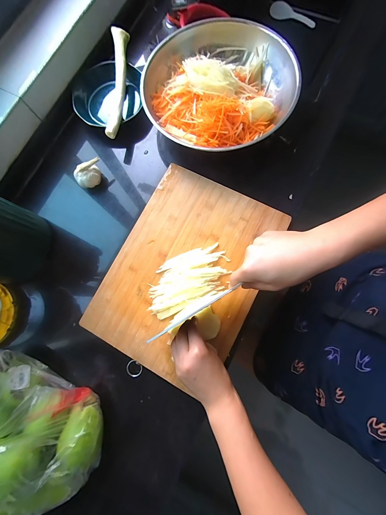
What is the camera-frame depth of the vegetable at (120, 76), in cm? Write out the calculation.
Opposite edges: (120, 28), (114, 138)
True span parallel to the image plane ~ 24.3 cm
Span in pixels = sqrt((120 - 114)**2 + (138 - 28)**2) = 110 px
Focal length ~ 230 px
Depth = focal length * true span / span in pixels = 230 * 24.3 / 110 = 50.8 cm
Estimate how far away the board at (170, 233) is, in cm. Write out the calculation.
Opposite edges: (242, 194), (143, 366)
True span parallel to the image plane ~ 38.0 cm
Span in pixels = sqrt((242 - 143)**2 + (366 - 194)**2) = 198 px
Depth = focal length * true span / span in pixels = 230 * 38.0 / 198 = 44.1 cm
